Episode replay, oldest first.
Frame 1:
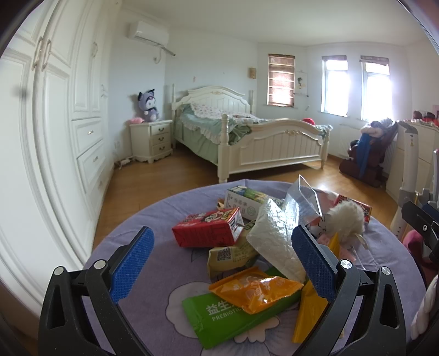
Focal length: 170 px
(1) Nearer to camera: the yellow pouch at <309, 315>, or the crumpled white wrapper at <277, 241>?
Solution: The yellow pouch
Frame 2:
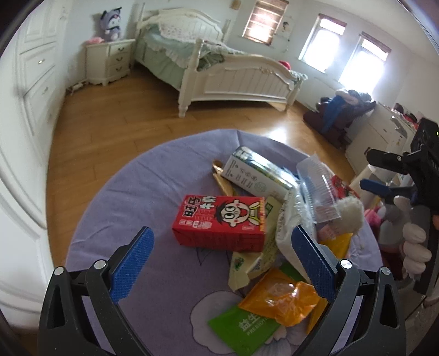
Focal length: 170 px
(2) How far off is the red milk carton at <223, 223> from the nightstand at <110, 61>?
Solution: 237.8 centimetres
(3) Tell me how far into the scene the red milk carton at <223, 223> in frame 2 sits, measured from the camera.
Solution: 16.5 centimetres
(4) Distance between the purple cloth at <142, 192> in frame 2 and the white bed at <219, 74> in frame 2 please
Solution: 142.7 centimetres
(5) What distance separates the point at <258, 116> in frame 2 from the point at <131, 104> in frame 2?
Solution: 140.8 centimetres
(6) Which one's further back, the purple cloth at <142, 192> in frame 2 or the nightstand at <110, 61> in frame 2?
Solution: The nightstand
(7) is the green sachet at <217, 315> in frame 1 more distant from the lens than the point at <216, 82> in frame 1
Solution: Nope
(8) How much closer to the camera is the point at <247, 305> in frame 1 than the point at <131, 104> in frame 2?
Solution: 121.8 centimetres
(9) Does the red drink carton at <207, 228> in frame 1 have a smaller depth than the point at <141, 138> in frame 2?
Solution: Yep
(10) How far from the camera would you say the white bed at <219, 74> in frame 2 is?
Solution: 125.8 centimetres
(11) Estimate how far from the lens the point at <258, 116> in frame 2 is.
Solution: 186.7 centimetres
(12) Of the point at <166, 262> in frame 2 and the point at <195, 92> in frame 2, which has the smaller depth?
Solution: The point at <166, 262> in frame 2
